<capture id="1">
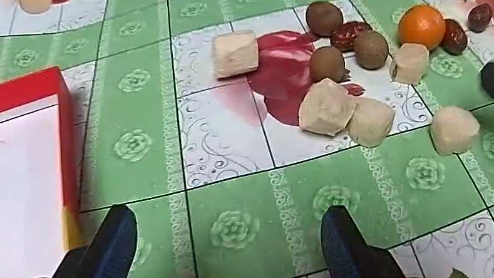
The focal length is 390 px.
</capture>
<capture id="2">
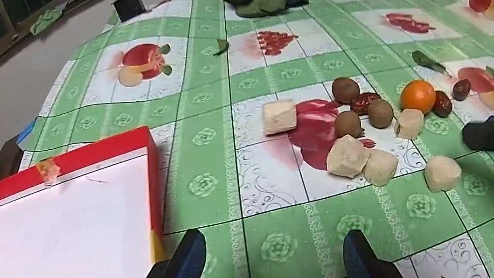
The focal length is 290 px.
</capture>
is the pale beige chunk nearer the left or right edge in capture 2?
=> right
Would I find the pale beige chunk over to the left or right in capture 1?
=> right
